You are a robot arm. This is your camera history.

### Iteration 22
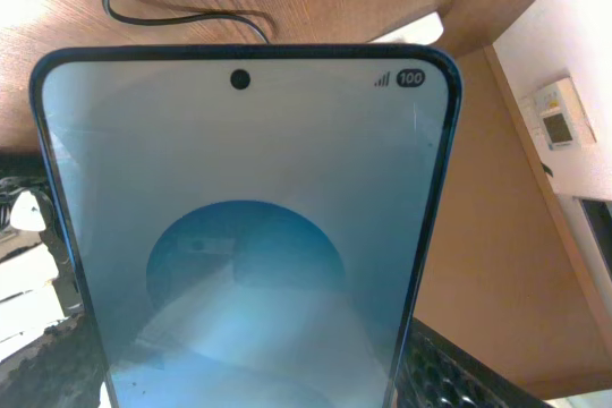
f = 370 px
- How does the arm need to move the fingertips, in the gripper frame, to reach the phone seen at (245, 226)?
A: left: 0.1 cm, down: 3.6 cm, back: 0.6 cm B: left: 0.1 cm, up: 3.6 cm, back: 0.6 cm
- B

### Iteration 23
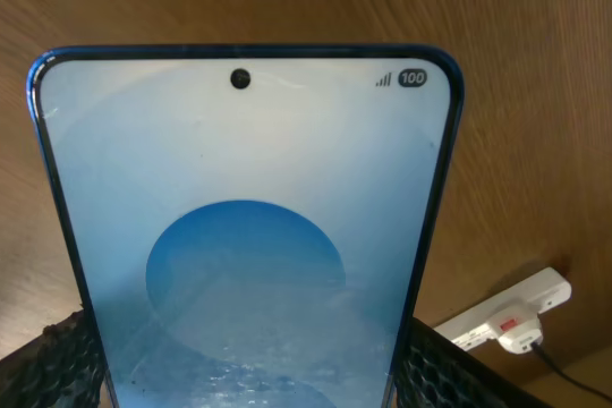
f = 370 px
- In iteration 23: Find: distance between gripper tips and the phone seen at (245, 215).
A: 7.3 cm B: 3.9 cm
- B
